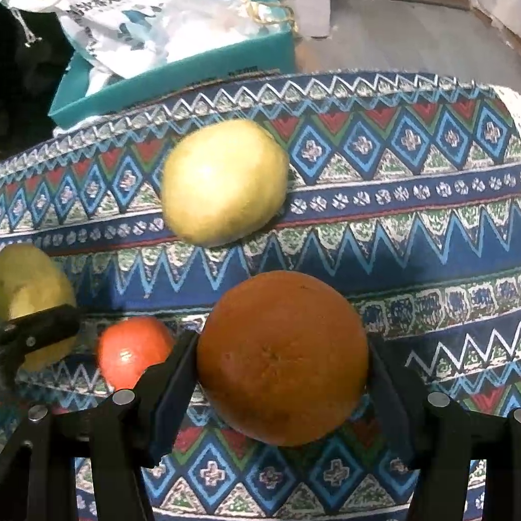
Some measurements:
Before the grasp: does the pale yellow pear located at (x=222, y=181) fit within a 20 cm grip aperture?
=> Yes.
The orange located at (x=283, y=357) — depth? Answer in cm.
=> About 8.9 cm.
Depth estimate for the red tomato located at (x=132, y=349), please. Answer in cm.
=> About 14.4 cm.
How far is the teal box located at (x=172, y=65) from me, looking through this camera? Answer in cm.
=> About 30.7 cm.
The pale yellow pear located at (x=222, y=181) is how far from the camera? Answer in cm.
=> About 15.3 cm.
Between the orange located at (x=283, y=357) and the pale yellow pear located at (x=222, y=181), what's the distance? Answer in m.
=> About 0.099 m.
